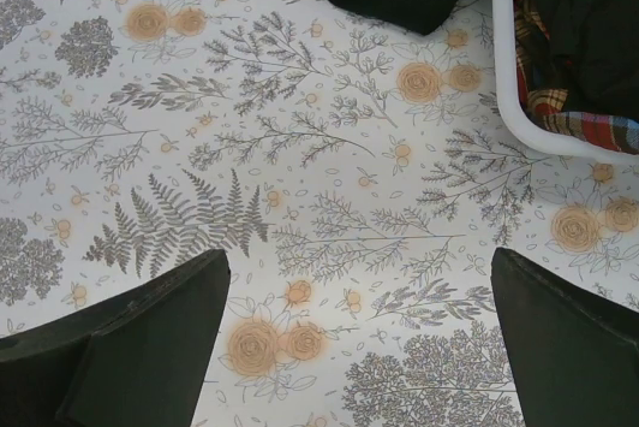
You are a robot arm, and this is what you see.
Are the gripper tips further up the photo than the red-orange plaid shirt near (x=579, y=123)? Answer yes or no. no
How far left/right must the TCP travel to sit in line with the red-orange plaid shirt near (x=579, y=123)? right: 13.8 centimeters
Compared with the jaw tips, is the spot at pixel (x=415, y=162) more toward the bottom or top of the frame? top
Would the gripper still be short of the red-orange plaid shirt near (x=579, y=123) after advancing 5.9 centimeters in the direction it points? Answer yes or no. yes
